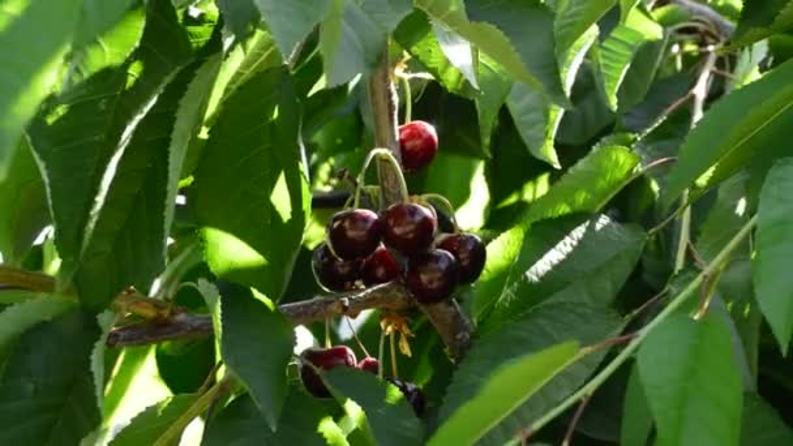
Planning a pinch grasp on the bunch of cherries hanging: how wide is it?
6.6 cm

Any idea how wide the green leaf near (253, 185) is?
4.7 cm

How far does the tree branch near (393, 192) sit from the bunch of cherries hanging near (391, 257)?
3.0 cm

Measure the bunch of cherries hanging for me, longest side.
12.6 cm

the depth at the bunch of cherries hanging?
101.0 cm

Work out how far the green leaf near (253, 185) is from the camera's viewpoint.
94.4 cm

